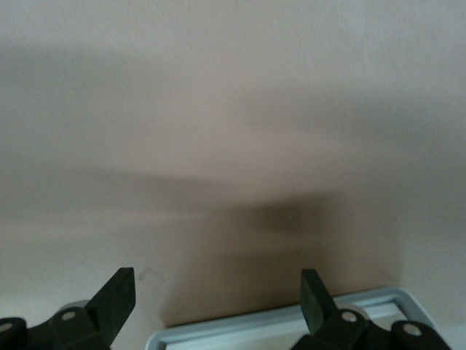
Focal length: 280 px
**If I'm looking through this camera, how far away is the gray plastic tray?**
29.7 centimetres.

